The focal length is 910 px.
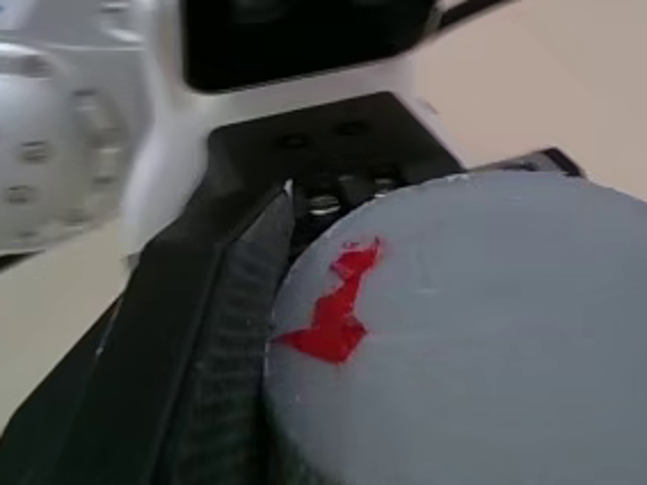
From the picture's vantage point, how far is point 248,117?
0.519 feet

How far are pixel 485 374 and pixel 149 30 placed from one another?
0.09m

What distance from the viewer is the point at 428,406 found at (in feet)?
0.25

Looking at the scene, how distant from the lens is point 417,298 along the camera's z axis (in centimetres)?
8.6

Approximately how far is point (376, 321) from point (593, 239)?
0.077 ft

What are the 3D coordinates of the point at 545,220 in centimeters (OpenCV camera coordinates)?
(2.3, -0.2, 9.2)

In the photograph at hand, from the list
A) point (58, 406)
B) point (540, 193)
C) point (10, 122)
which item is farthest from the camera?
point (10, 122)

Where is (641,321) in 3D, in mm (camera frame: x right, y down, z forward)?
(28, 7, 80)

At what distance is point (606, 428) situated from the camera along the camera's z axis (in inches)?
2.88

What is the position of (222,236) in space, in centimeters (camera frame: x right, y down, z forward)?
(-0.9, -0.1, 8.4)

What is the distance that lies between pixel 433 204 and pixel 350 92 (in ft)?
0.22

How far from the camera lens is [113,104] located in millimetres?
205

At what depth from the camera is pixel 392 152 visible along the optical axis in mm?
146

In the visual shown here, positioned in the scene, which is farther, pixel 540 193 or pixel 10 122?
pixel 10 122

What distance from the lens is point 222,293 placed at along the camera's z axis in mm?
78

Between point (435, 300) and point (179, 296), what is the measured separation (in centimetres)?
2.4

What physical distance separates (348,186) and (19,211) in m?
0.10

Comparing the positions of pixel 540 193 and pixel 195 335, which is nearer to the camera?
pixel 195 335

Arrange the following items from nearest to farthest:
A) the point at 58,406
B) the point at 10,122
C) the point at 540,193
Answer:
1. the point at 58,406
2. the point at 540,193
3. the point at 10,122

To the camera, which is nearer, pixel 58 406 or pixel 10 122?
pixel 58 406

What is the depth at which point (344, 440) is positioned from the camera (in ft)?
0.25

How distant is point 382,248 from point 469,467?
2.6cm

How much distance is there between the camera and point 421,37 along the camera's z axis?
155 mm
